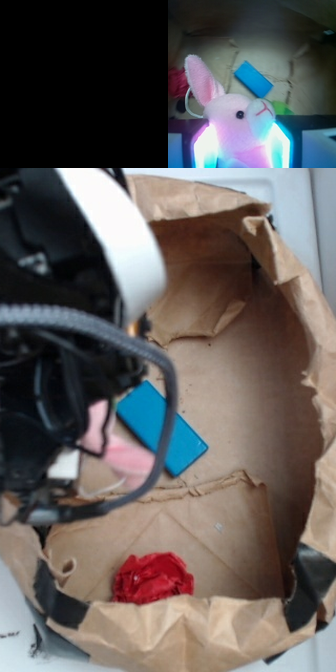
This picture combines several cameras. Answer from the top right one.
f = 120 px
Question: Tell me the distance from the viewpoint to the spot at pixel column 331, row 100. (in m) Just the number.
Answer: 0.191

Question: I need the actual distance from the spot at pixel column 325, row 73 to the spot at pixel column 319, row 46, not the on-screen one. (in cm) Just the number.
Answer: 5.0

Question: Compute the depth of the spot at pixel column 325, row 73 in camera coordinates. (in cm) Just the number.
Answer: 20.1

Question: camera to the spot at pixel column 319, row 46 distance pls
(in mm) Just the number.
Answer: 211

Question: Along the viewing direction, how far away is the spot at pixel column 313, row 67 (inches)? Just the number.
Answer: 8.1

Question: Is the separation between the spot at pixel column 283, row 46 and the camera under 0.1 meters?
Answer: No

